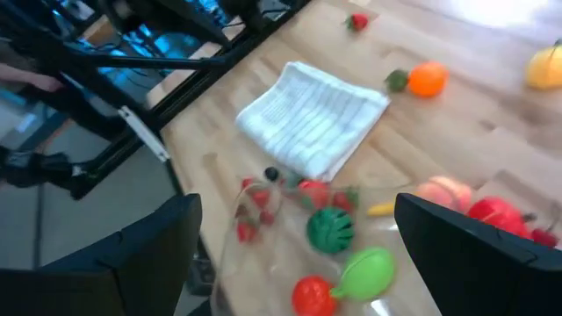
Prompt: Seen in this image, does the green fruit at (330, 233) lie left or right of the gripper?
Response: right

Prompt: So in this frame, is the gripper off to the left or the right of the red round fruit at (311, 298)?
Response: left

Prompt: In the image, does the red round fruit at (311, 298) appear up or down from the green fruit at (330, 233)?
Response: down

